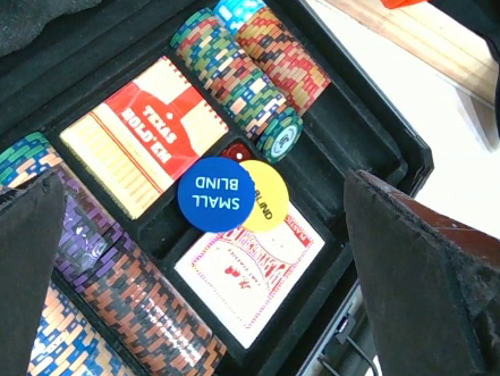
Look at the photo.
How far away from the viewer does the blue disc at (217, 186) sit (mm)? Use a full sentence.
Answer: The blue disc at (217, 186) sits 306 mm from the camera.
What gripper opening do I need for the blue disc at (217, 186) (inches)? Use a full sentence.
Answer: The blue disc at (217, 186) has a width of 1.9 in.
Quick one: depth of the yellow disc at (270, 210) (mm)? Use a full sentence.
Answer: The yellow disc at (270, 210) lies at roughly 318 mm from the camera.
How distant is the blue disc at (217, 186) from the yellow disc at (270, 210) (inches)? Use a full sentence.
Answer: The distance from the yellow disc at (270, 210) to the blue disc at (217, 186) is 1.6 in.
